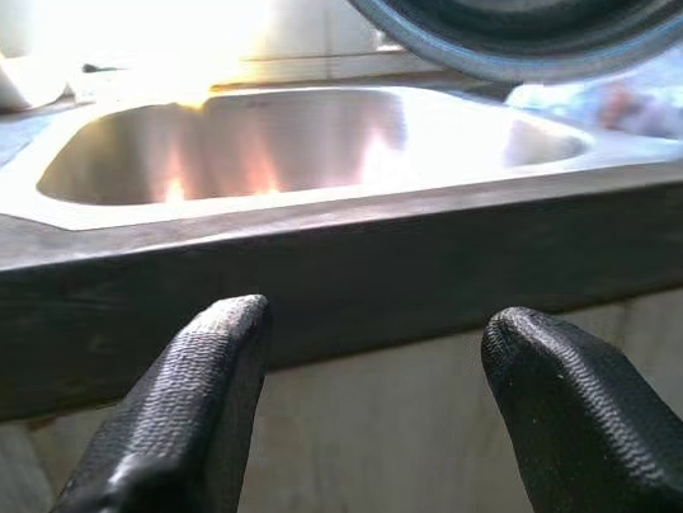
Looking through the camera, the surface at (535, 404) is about 0.08 metres away.
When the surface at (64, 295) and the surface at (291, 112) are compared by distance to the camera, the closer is the surface at (64, 295).
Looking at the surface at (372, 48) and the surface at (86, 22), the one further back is the surface at (372, 48).
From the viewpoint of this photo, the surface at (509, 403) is 0.09 metres away.
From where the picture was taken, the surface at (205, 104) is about 0.72 metres away.
